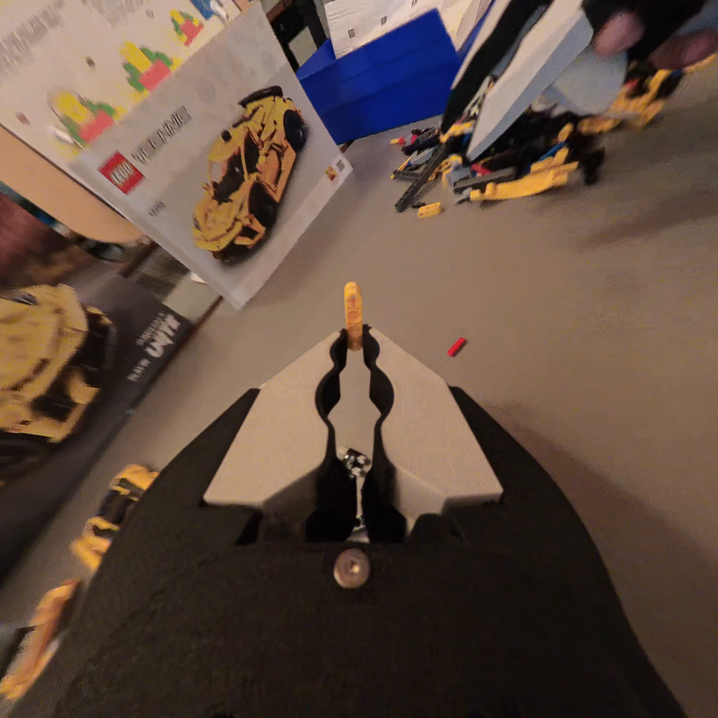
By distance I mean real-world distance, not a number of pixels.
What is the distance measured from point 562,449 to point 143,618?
176 mm

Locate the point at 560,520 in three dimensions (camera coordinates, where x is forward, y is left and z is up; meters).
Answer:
(0.061, -0.040, -0.032)

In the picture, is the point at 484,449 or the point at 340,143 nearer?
the point at 484,449

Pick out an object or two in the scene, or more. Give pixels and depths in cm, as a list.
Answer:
- grey table [544, 349]: 18.5 cm
- small red pin [456, 346]: 20.9 cm
- dark box [58, 369]: 32.3 cm
- blue box [380, 89]: 41.3 cm

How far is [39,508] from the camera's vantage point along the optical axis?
13.00 inches

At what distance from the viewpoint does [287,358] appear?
296 millimetres

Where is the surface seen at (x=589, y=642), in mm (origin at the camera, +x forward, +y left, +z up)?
(42, -32, -40)

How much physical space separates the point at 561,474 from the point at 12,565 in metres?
0.526

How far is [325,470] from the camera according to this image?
0.071 m

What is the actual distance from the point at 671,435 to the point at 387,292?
206 millimetres

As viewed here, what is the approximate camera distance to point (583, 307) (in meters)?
0.187

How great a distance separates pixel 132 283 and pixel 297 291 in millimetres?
201

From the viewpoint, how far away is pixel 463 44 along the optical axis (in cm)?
35.9

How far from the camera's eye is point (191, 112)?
0.302m

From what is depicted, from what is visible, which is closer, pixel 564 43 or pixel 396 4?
pixel 564 43

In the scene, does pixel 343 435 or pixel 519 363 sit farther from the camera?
pixel 343 435

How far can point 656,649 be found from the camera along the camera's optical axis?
0.110 m

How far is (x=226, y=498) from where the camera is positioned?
6.4 cm
